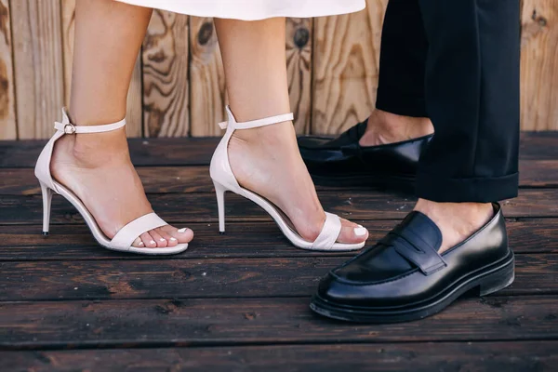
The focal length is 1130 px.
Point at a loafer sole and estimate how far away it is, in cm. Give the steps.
Position in the image: (427, 308)
Opposite edges: (315, 312), (514, 276)
Apparent size = sqrt((514 - 315)^2 + (312 - 276)^2) = 202 px
Real size: about 25.6 cm
Distance from the camera = focal length * real size / apparent size = 1130 * 25.6 / 202 = 143.2 cm
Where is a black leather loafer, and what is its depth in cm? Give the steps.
Position in the image: (415, 273)
Opposite edges: (311, 305), (508, 247)
Apparent size = sqrt((508 - 311)^2 + (305 - 247)^2) = 205 px
Real size: about 26.1 cm
Distance from the camera = focal length * real size / apparent size = 1130 * 26.1 / 205 = 143.9 cm
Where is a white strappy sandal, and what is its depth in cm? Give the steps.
Position in the image: (232, 186)
Opposite edges: (219, 145), (353, 249)
Apparent size = sqrt((353 - 219)^2 + (249 - 145)^2) = 170 px
Real size: about 25.5 cm
Distance from the camera = focal length * real size / apparent size = 1130 * 25.5 / 170 = 169.5 cm
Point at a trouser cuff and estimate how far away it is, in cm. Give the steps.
Position in the image: (466, 188)
Opposite edges: (416, 188), (517, 188)
Apparent size = 517 - 416 = 101 px
Real size: about 12.9 cm
Distance from the camera = focal length * real size / apparent size = 1130 * 12.9 / 101 = 144.3 cm
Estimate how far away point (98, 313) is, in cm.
141.8
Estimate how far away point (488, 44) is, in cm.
139.2
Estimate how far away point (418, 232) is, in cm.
145.3
